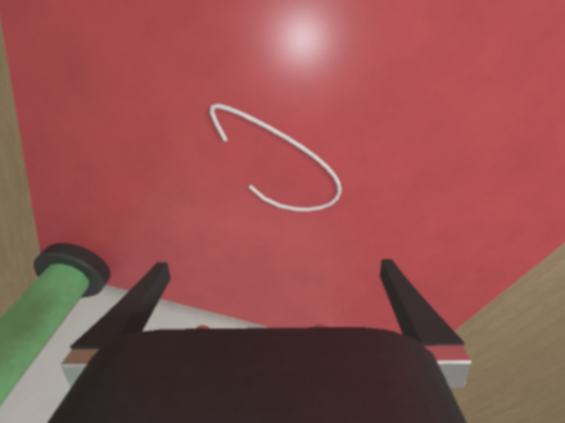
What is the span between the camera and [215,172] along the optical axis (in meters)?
0.306

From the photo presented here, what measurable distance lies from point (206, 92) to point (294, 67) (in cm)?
8.3

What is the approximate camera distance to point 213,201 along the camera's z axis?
1.088ft

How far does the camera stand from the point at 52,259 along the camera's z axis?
38.8cm

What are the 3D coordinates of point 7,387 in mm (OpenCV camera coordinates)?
(-259, 161, 307)

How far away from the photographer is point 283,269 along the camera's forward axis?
396 millimetres

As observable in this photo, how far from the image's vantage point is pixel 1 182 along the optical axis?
5.165ft

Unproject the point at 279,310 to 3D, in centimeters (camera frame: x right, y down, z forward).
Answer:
(-0.4, 14.1, 45.5)

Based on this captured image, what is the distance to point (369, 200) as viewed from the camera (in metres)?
0.313

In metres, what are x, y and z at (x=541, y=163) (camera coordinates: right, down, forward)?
(0.248, -0.048, 0.268)

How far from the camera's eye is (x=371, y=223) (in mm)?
333

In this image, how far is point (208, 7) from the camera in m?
0.207

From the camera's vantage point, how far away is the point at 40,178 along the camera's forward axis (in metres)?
0.331
